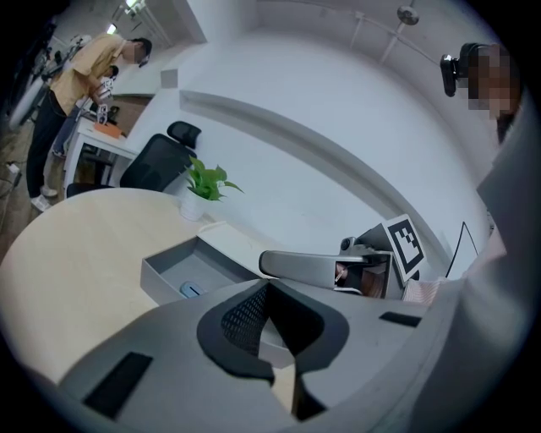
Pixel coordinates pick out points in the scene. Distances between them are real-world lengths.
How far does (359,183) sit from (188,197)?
1081 millimetres

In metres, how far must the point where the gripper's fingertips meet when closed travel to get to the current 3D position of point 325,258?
0.047

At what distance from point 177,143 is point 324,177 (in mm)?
1241

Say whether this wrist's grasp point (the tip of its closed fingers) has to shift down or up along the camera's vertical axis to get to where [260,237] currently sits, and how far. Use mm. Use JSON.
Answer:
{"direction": "down", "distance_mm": 87}

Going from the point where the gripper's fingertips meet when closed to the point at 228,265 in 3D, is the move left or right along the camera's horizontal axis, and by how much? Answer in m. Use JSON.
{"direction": "left", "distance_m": 0.092}

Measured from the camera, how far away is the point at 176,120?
3.284 ft

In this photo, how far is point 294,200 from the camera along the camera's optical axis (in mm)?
892

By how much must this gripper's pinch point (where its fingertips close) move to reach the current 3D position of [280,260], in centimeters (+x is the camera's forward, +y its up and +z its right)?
(1.3, 0.8, 0.4)

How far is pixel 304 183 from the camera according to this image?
88.2 centimetres

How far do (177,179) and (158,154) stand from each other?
280 millimetres

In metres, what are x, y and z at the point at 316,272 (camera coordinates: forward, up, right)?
(0.110, -0.054, 0.045)

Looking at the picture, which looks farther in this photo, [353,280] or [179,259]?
[179,259]

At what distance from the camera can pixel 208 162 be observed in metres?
0.958

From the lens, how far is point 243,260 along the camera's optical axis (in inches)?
9.78

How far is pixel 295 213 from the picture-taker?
892 mm

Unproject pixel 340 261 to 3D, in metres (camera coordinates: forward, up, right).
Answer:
(0.110, -0.045, 0.070)

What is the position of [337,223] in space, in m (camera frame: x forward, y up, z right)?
(0.861, -0.060, 0.503)

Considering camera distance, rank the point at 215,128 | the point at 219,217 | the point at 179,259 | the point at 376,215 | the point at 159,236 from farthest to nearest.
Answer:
the point at 215,128
the point at 376,215
the point at 219,217
the point at 159,236
the point at 179,259

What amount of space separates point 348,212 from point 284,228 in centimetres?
49.4

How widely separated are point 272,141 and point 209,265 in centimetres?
95.0

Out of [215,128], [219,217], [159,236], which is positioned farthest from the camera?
[215,128]

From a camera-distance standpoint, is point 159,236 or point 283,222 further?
point 283,222

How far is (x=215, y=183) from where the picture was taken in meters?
0.409

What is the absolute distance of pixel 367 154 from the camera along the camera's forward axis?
675mm

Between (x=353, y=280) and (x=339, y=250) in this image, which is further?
(x=339, y=250)

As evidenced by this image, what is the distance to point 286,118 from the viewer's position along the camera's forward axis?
2.424 feet

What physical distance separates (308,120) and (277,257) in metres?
0.927
